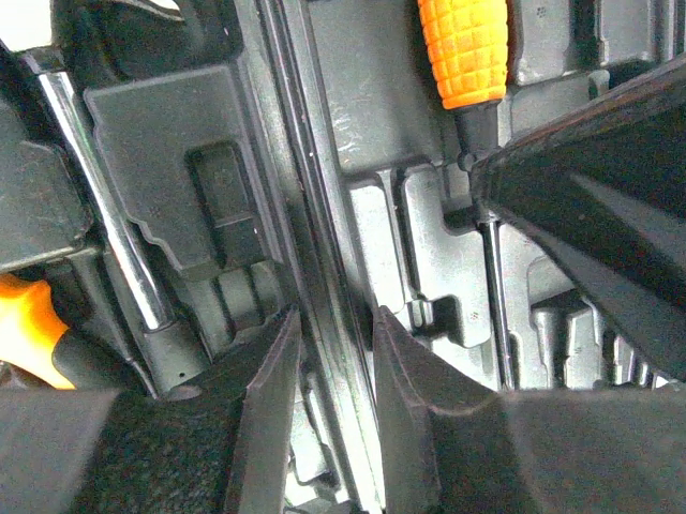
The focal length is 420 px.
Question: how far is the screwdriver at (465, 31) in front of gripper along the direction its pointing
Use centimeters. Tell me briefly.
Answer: 5.4 cm in the pointing direction.

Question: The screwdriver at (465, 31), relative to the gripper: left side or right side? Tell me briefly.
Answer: My answer: right.

